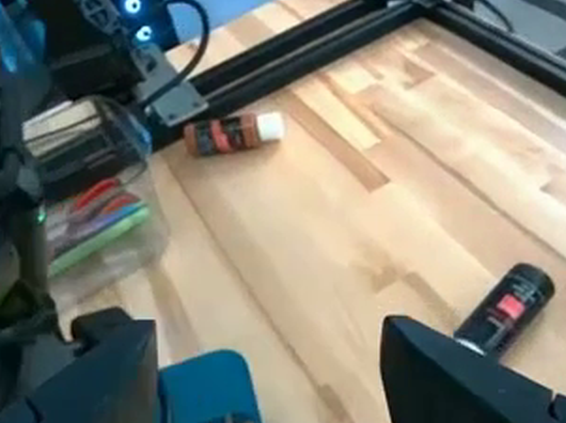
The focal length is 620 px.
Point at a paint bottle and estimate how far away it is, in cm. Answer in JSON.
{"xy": [237, 132], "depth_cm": 63.7}
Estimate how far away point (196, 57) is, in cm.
74.3
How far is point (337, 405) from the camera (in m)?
0.43
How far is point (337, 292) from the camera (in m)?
0.50
